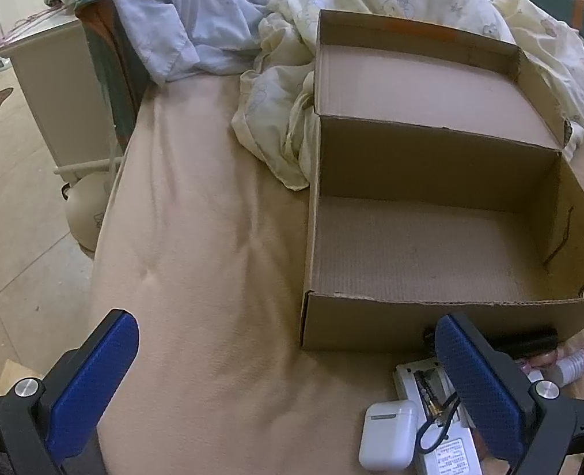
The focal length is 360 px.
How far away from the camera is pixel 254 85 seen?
442 mm

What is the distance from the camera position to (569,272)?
28.5 centimetres

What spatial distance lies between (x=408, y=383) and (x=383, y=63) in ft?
1.14

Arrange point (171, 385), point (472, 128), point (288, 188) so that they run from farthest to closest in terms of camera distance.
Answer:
point (288, 188)
point (472, 128)
point (171, 385)

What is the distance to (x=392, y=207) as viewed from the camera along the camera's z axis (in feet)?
1.24

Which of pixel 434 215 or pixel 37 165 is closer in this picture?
pixel 434 215

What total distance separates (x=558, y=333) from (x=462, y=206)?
0.19 meters

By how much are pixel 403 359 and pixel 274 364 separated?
106 millimetres

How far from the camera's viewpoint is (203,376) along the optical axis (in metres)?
0.26

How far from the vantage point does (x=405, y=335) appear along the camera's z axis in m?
0.25

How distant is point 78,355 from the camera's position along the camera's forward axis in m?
0.08

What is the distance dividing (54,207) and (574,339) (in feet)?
4.31

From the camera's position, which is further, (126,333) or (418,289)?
(418,289)

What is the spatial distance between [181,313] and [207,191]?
14.9cm

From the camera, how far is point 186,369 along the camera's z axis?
26.5 cm

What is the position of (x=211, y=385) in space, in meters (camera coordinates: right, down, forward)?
(-0.062, 0.118, 0.258)

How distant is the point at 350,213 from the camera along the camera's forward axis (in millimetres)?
372

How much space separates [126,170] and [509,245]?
47.2 centimetres

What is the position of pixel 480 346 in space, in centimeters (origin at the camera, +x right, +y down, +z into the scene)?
(5.3, 3.2, 8.8)

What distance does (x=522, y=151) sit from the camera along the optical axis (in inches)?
12.13

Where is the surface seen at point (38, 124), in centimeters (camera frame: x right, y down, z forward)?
(-70.1, -29.6, 75.8)

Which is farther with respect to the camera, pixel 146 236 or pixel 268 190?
pixel 268 190

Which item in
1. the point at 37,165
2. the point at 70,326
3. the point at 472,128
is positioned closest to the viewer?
the point at 472,128
